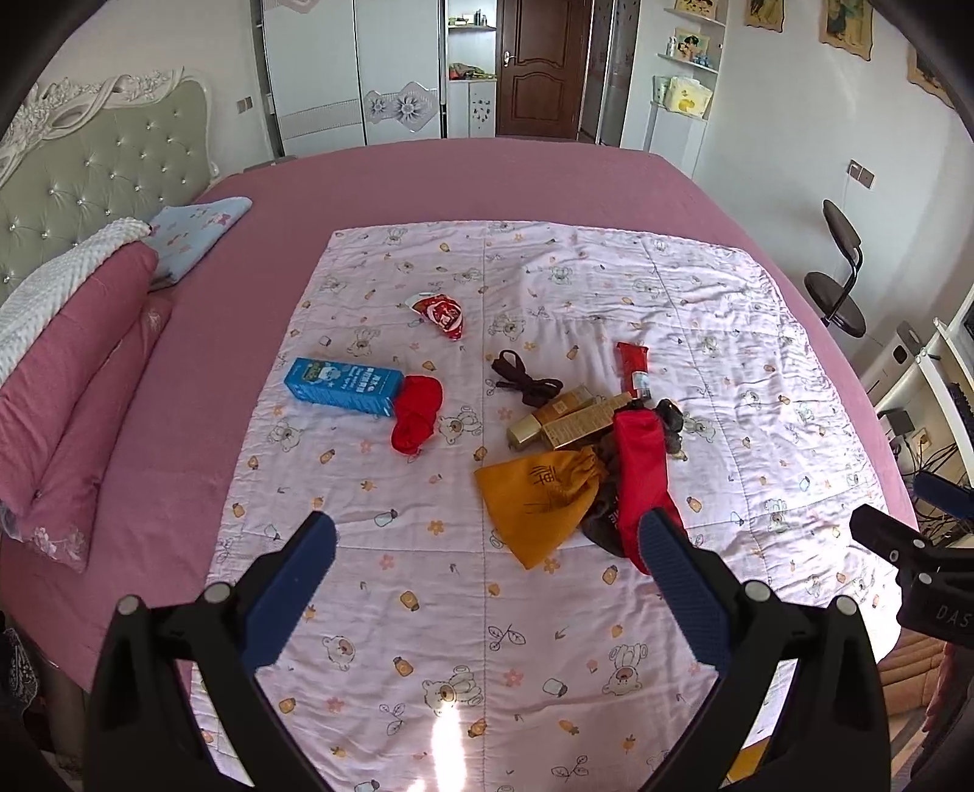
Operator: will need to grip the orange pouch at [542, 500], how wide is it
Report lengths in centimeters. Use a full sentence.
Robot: The estimated width of the orange pouch at [542, 500] is 12.5 cm.
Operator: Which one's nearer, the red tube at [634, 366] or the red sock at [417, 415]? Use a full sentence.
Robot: Looking at the red tube at [634, 366] and the red sock at [417, 415], the camera sits closer to the red sock.
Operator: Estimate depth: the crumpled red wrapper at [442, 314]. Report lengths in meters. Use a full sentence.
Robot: Seen from the camera, the crumpled red wrapper at [442, 314] lies at a depth of 0.563 m.
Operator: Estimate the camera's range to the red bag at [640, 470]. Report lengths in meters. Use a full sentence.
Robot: The distance between the lens and the red bag at [640, 470] is 0.369 m.
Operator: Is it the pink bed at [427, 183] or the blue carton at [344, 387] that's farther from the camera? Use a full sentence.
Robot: From the camera's viewpoint, the farther of the pink bed at [427, 183] and the blue carton at [344, 387] is the pink bed.
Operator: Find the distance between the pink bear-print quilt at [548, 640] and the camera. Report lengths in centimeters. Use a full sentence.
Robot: From where the picture was taken, the pink bear-print quilt at [548, 640] is about 32.2 cm away.
